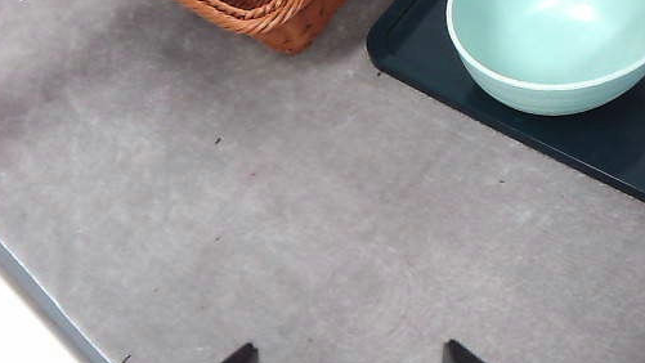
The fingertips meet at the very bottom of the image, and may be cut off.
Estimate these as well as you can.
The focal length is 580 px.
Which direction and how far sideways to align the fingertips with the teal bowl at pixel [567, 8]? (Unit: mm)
I'd say 137 millimetres to the right.
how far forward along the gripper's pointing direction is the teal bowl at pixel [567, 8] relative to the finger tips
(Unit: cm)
28.4 centimetres more.
